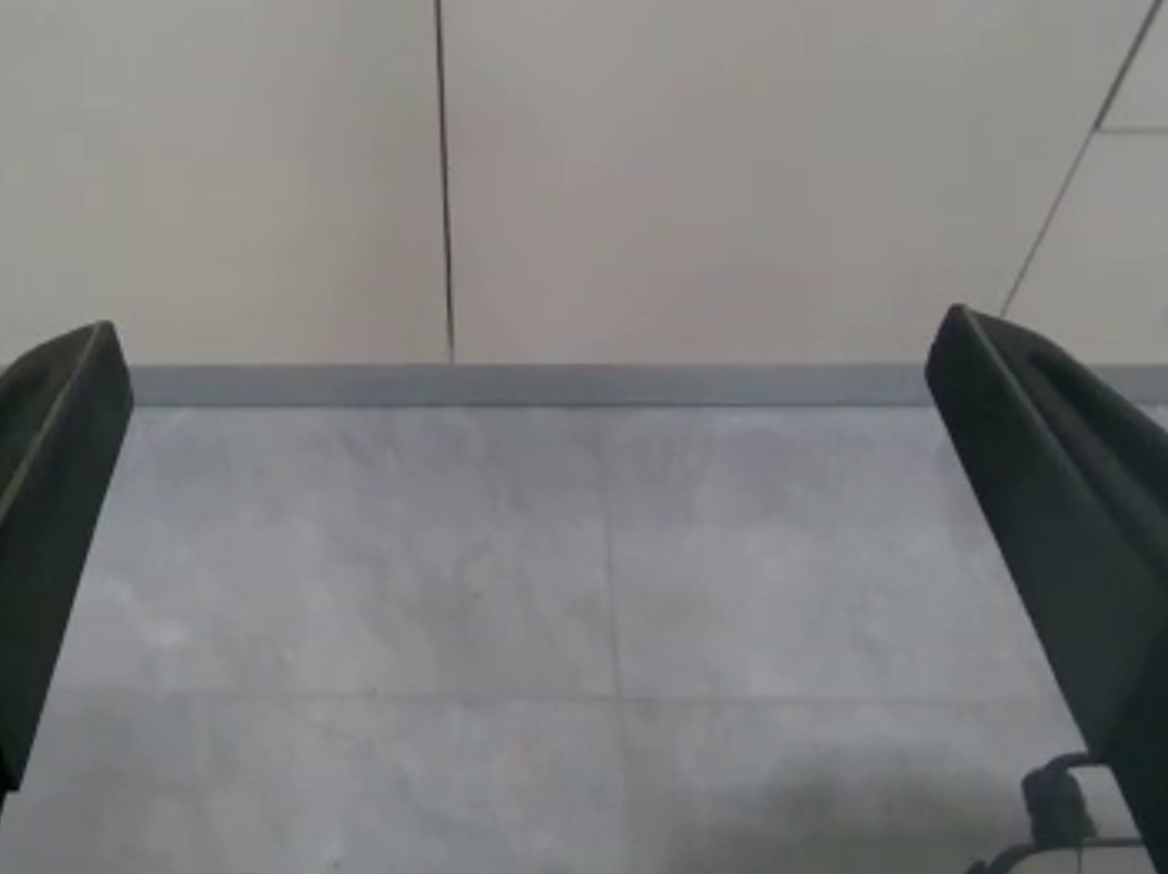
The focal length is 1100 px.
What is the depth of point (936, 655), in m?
0.87
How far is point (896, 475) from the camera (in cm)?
98.2
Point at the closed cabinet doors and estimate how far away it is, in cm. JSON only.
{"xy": [729, 58], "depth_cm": 68.5}
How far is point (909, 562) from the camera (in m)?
0.93
